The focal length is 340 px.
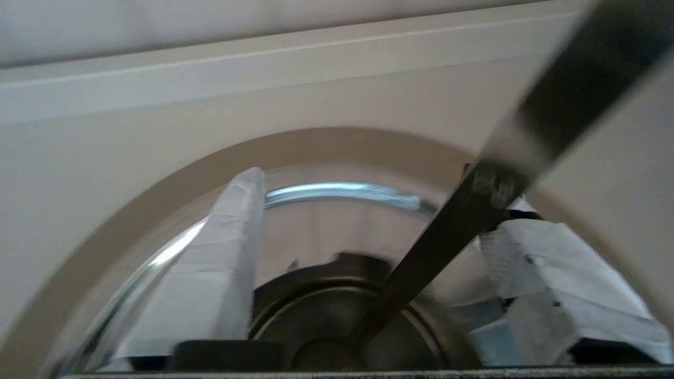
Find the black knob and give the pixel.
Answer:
(328, 356)

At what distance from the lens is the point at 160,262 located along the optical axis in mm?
163

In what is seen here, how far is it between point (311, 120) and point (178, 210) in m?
0.09

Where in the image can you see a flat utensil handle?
(436, 247)

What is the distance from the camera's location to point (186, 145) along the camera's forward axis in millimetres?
209

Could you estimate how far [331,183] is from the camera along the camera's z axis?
18.3 cm

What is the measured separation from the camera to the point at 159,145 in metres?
0.21

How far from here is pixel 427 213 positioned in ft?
0.58

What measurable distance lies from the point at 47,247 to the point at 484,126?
26.0cm

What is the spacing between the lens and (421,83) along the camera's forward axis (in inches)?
8.98

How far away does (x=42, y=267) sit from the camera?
0.17m

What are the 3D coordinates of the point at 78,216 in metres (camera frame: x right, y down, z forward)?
(-0.147, 0.014, 0.189)

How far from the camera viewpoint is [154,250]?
165 millimetres

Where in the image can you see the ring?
[344,191]

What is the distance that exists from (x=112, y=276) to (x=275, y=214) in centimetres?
8.2

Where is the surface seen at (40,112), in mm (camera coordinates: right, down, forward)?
(-201, -53, 226)

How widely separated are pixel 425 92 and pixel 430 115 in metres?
0.02
